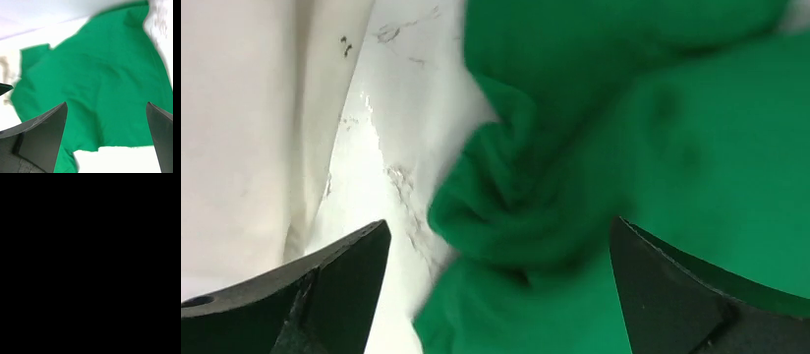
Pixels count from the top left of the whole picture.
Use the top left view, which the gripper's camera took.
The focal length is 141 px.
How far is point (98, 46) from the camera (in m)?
0.432
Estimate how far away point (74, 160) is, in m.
0.471
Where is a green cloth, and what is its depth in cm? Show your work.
Location: (101, 79)
Edges: (73, 35), (113, 145)
Size in pixels = sqrt((113 - 73)^2 + (145 - 35)^2) = 117 px
Actual size: about 37.4 cm
Distance = focal length * actual size / size in pixels = 141 * 37.4 / 117 = 45.1 cm
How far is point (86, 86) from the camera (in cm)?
45.2
